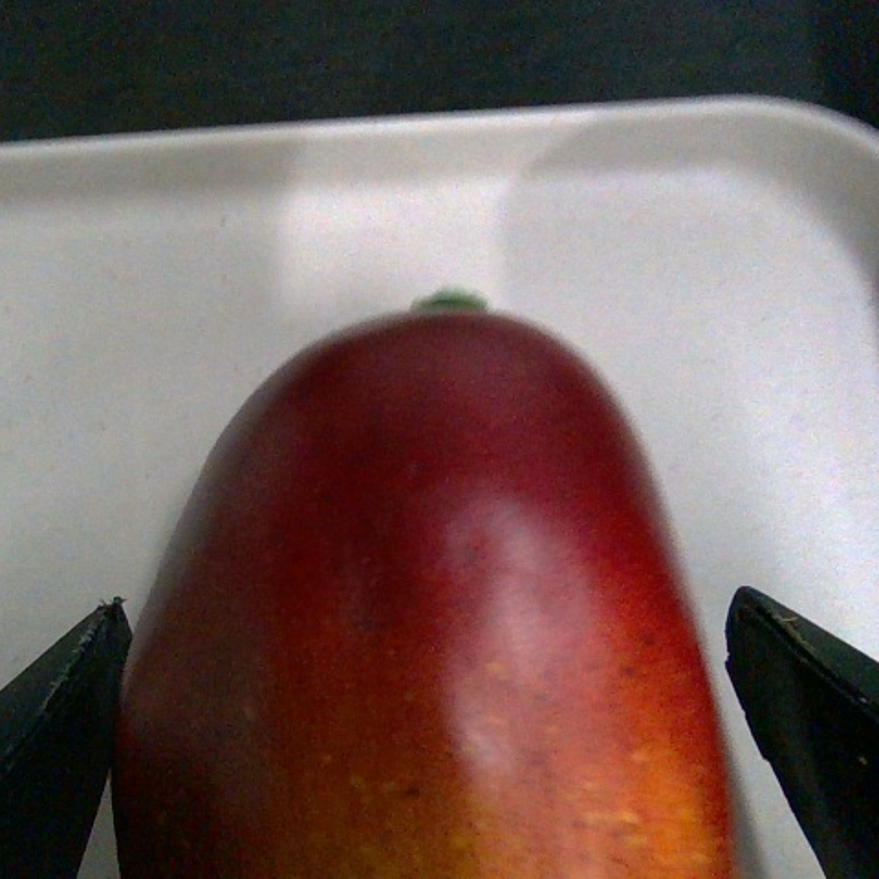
The gripper, to aim squarely at the tray @ (x=30, y=332), must move in the image up.
The sideways correction needed to align the end effector with the tray @ (x=30, y=332) is 67 mm left.
From the hand camera's perspective, the mango @ (x=434, y=607) is offset from the gripper centerline by 24 mm up.
